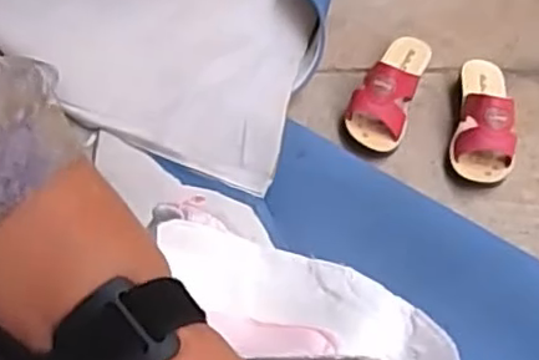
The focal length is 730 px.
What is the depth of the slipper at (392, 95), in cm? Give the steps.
Opposite edges: (407, 36), (364, 149)
True size across the line of sight ~ 17.6 cm
Apparent size = sqrt((407 - 364)**2 + (149 - 36)**2) = 121 px
Depth = focal length * true size / apparent size = 730 * 17.6 / 121 = 106.2 cm
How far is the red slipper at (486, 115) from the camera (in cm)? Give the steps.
Opposite edges: (495, 64), (476, 184)
True size across the line of sight ~ 17.4 cm
Apparent size = sqrt((495 - 476)**2 + (184 - 64)**2) = 121 px
Depth = focal length * true size / apparent size = 730 * 17.4 / 121 = 105.0 cm
